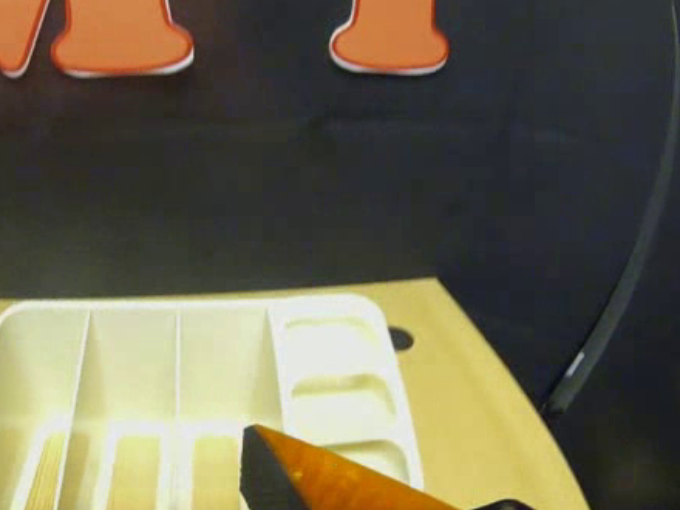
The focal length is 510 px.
What is the depth value of the spot at pixel (269, 317) in cm? Roughly is fine. 41
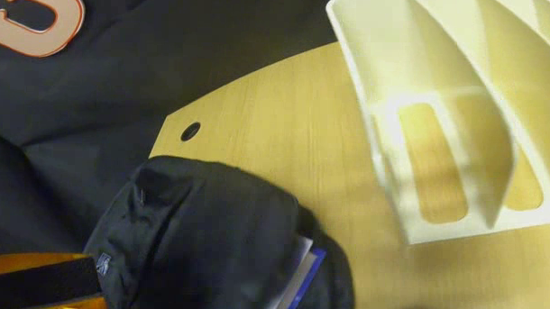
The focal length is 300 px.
What is the depth value of the spot at pixel (331, 101) in cm? Roughly is fine. 43
